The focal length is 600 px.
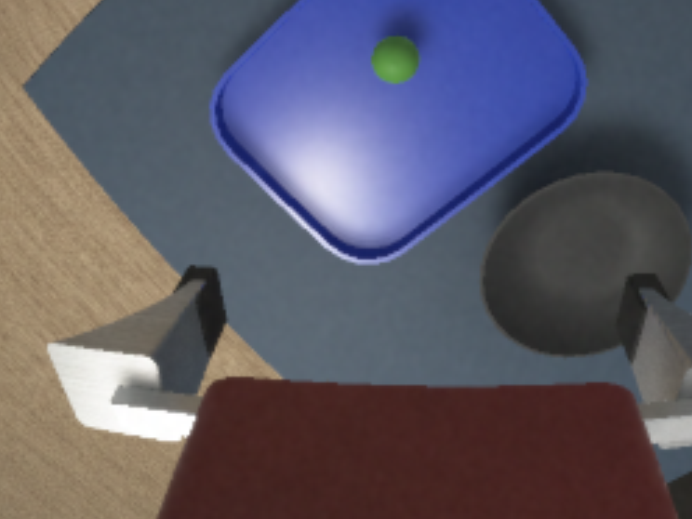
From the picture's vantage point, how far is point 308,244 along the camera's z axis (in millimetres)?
505

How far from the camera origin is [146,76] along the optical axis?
443 millimetres

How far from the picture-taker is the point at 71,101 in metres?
0.462

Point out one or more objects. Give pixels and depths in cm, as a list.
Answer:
- ball [394,59]: 37.9 cm
- bowl [581,260]: 48.0 cm
- tray [422,129]: 43.6 cm

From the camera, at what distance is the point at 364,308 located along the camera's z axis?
0.534 meters

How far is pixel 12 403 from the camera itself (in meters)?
2.052

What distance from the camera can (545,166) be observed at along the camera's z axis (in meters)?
0.443

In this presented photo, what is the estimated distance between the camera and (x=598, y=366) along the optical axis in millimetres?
547
